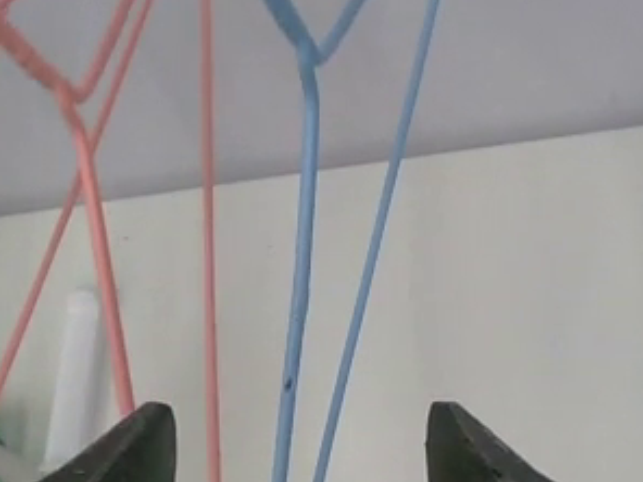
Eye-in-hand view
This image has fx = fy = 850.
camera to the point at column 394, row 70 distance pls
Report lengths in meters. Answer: approximately 0.692 m
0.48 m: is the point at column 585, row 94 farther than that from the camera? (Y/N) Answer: Y
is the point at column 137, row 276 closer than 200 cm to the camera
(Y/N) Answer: Y
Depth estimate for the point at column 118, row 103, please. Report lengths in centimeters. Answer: approximately 71.6 cm
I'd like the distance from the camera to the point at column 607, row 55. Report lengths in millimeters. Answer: approximately 679 mm
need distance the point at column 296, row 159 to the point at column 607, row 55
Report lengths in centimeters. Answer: approximately 27.7 cm
